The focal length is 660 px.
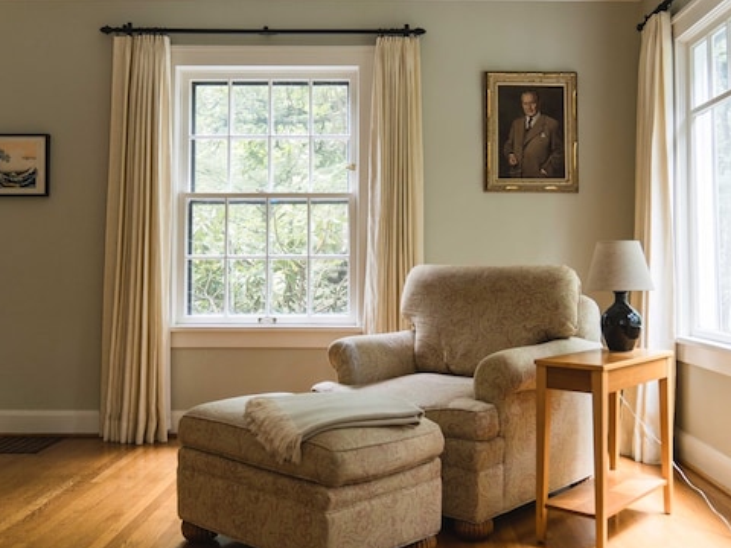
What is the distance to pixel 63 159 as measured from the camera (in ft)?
13.0

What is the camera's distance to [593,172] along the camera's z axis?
12.6 feet

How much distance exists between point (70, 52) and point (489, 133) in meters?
2.52

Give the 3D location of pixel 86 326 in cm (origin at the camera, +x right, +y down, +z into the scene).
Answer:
(-163, 31, 395)

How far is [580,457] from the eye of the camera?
274 cm

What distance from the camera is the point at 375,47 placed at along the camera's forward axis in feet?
12.8

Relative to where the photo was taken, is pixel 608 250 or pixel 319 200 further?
pixel 319 200

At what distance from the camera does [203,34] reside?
155 inches

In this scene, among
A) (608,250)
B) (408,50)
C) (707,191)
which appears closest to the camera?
(608,250)

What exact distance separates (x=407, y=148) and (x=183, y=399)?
6.42ft

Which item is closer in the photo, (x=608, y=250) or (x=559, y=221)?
(x=608, y=250)

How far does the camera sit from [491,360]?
2.43m

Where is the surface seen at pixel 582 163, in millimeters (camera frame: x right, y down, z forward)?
(1272, -647, 3837)

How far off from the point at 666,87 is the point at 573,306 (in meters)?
1.39

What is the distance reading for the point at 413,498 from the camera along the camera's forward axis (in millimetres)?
2110

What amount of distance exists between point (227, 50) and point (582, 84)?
2095 mm

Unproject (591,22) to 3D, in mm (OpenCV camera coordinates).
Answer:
(1335, -1487, 3865)

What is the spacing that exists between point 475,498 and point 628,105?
2.61 meters

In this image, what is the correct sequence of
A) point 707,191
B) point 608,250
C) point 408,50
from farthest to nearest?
point 408,50 → point 707,191 → point 608,250

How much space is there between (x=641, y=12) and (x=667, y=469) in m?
2.67

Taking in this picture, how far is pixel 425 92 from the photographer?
389cm

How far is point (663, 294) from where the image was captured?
330cm
